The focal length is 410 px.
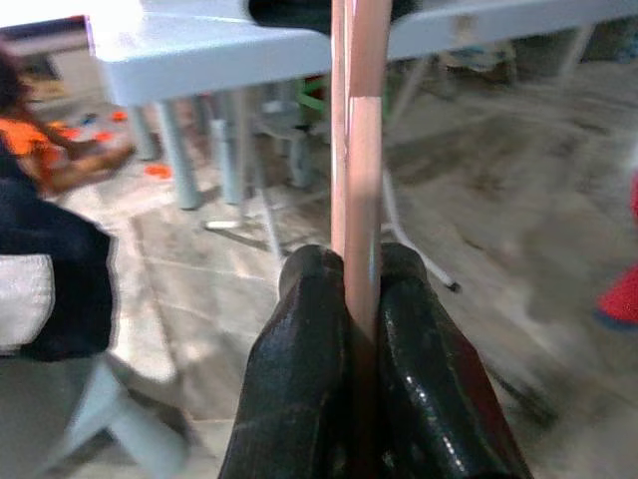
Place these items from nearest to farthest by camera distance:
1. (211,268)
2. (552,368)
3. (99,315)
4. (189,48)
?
1. (189,48)
2. (99,315)
3. (552,368)
4. (211,268)

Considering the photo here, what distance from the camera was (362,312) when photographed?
0.068 m

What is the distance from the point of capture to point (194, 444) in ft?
2.637

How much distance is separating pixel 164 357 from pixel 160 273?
0.280 m

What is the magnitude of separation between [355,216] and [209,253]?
117.3 cm

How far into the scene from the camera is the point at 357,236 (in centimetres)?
7.0

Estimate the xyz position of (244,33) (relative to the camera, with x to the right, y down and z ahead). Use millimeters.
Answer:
(-73, -187, 373)

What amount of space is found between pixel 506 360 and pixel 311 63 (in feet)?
2.652

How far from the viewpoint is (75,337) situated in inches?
16.28

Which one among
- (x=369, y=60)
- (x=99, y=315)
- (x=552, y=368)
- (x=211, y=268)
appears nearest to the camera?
(x=369, y=60)

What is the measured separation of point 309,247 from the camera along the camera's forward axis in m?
0.083

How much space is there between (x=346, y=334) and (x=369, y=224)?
0.019 metres

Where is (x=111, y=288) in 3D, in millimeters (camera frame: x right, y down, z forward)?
(-257, 64, 488)

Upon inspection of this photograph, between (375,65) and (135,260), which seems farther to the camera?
(135,260)

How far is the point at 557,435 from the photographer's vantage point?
2.662 ft

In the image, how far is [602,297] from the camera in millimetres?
1038

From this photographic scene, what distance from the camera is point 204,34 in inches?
14.59

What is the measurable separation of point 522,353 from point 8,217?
97.7 cm

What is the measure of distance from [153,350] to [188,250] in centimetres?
33.8

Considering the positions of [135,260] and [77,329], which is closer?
[77,329]

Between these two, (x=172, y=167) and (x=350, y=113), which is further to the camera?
(x=172, y=167)

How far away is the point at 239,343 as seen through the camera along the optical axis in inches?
37.98

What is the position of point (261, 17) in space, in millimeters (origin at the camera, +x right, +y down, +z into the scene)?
(-61, -217, 402)
